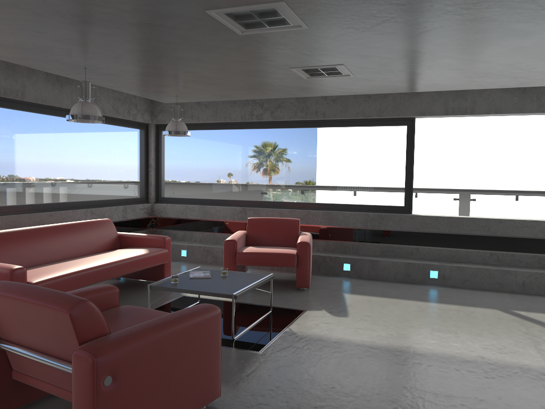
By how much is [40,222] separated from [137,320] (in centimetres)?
396

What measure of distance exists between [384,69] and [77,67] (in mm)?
3225

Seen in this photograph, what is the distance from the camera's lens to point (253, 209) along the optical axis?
26.8 ft

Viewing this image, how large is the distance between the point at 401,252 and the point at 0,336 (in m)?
5.76

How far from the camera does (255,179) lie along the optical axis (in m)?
8.32

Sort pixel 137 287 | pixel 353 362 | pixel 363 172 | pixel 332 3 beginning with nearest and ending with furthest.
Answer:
pixel 332 3 → pixel 353 362 → pixel 137 287 → pixel 363 172

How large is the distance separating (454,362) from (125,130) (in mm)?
6559

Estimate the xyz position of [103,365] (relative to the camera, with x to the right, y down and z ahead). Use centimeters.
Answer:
(-83, 79, 231)

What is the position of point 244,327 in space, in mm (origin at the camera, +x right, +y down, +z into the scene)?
(-287, 1242, 4758)

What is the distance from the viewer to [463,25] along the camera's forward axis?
135 inches

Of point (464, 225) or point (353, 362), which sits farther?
point (464, 225)

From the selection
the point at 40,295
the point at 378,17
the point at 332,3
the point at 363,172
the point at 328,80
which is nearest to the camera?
the point at 40,295

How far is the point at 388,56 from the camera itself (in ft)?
14.2

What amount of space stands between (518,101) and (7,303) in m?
6.66

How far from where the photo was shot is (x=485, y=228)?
22.6 feet

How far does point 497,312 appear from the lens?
17.8ft

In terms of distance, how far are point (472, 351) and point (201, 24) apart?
11.7ft

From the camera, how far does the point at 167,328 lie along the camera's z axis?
271 centimetres

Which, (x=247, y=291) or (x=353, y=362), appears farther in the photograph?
(x=247, y=291)

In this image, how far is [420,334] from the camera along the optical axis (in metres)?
4.63

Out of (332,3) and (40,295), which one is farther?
(332,3)

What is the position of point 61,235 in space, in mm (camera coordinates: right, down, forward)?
(-2577, 380, 5763)

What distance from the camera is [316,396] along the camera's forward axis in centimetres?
330
